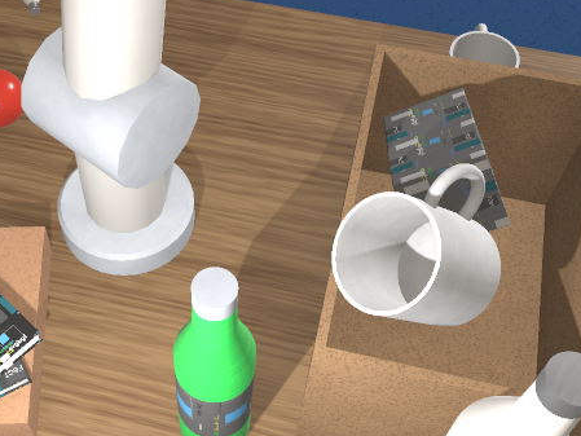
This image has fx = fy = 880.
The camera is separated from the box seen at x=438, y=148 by 70.3 centimetres.
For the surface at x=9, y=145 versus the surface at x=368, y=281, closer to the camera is the surface at x=368, y=281.
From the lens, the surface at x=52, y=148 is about 89.5 centimetres away.
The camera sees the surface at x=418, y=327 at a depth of 80.8 centimetres.
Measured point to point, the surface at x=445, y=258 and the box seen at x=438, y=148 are 13.9 centimetres apart.
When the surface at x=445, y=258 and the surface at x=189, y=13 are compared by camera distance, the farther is the surface at x=189, y=13.
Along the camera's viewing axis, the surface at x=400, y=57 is 76.8 centimetres out.
